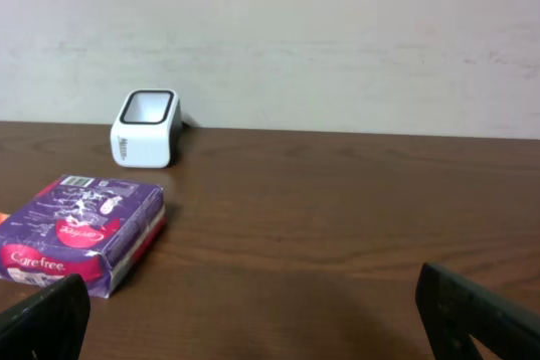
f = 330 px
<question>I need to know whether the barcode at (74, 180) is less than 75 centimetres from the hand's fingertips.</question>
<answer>yes</answer>
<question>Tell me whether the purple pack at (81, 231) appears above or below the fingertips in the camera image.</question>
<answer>above</answer>
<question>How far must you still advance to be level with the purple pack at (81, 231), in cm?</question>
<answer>16.4 centimetres</answer>
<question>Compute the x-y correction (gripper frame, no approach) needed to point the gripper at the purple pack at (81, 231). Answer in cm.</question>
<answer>14.2 centimetres left and 8.6 centimetres down</answer>
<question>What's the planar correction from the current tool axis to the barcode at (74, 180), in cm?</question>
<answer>18.6 centimetres left and 7.6 centimetres down</answer>
